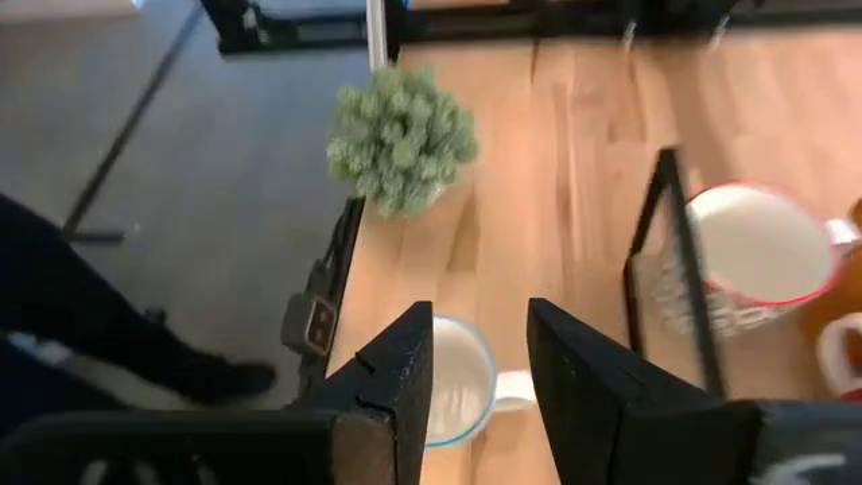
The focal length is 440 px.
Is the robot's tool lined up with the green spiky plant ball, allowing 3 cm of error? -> No
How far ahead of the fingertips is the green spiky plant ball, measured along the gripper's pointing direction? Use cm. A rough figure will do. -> 29 cm
